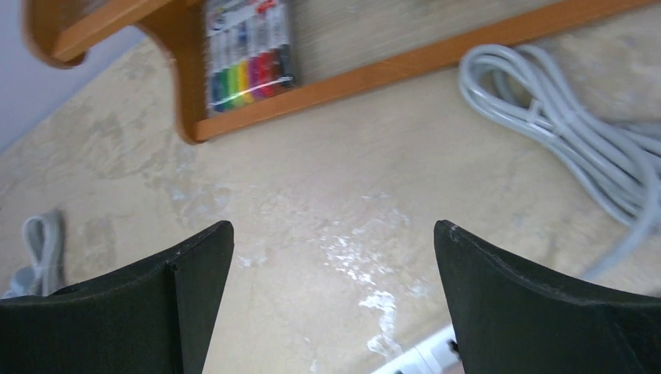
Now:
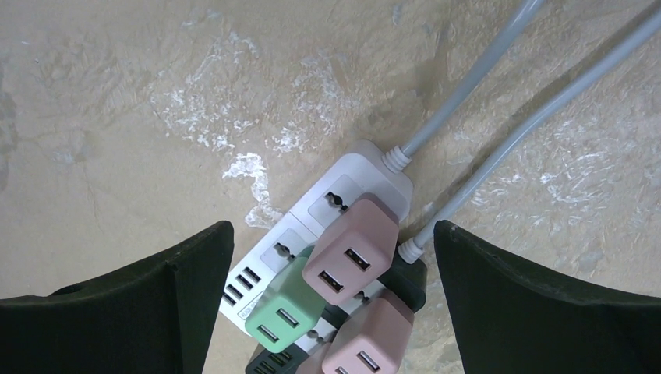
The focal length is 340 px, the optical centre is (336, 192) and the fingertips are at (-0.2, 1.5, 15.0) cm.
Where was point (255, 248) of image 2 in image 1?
[378, 372]
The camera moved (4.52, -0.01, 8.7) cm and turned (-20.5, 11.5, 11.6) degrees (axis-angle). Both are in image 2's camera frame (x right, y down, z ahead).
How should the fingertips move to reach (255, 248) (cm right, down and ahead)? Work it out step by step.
Match in image 1: (378, 372)
Lens distortion: small
Without the rotation = (378, 372) rotated by (20.5, -11.5, -11.6) degrees = (328, 232)
Shift in x = 328 - 255 = 73 px
Pixels from centre = 328 - 336 = -8 px
Depth = (focal length * move right - pixels from centre * move ahead) / shift = (340 * 4.52 - (-8) * 8.7) / 73 = (1536.8 - (-69.6)) / 73 = 1606.4 / 73 = 22.0 cm
Right of the camera = (x - centre x) * depth / focal length = (255 - 336) * 22.0 / 340 = -5.2 cm
Down from the camera = (y - centre y) * depth / focal length = (248 - 192) * 22.0 / 340 = 3.6 cm
Offset = (right, down, depth) - fingertips = (-5.2, 3.6, 22.0) - (-0.2, 1.5, 15.0) = (-5.0, 2.1, 7.0) cm
Between the fingers? no
